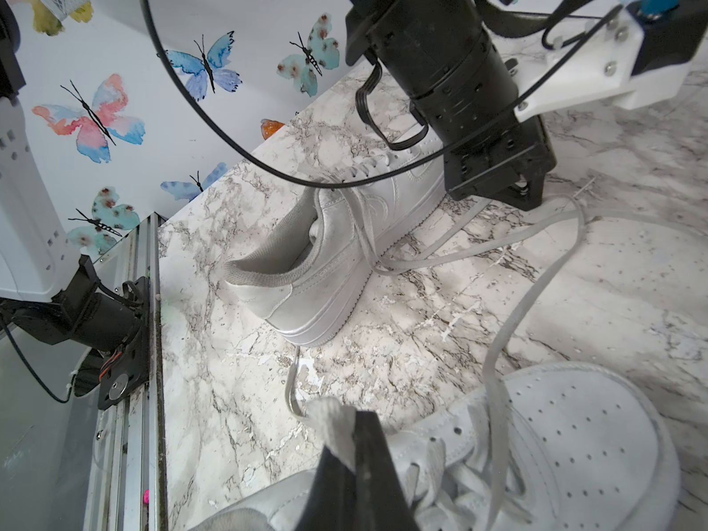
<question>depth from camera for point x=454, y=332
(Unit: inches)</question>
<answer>9.9 in</answer>
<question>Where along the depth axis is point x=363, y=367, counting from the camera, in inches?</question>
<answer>10.5 in</answer>
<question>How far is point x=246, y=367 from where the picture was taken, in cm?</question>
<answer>32.0 cm</answer>
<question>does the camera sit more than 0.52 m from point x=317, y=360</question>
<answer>no</answer>
